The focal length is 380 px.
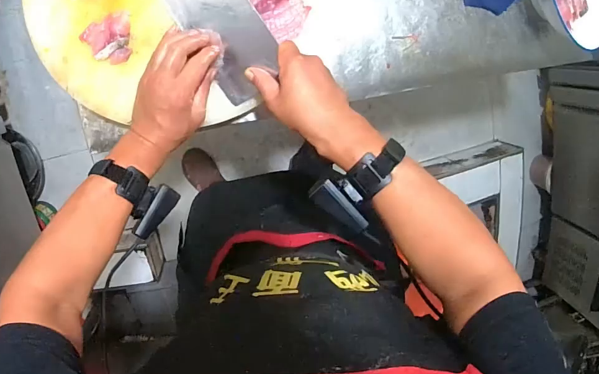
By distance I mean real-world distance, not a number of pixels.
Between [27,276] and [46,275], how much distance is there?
0.062 ft

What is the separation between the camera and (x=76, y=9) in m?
0.393

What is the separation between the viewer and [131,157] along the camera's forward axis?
0.385 metres

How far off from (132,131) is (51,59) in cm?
16.1

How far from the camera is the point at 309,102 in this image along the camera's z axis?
1.244 ft

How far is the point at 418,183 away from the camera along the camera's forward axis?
357 mm

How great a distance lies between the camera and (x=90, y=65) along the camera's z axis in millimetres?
414

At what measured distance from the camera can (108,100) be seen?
1.418 feet

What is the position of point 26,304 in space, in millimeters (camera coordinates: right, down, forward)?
(-223, 109, 253)

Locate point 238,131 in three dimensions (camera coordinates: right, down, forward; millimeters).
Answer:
(-240, -218, 1480)

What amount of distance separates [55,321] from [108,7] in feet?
1.266

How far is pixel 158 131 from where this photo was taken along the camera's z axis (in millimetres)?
397

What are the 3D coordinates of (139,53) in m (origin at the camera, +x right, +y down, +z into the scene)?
(-0.196, -0.169, 0.427)

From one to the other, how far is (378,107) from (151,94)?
3.873 ft

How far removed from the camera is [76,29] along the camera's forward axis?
1.311ft

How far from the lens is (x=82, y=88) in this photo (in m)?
0.419
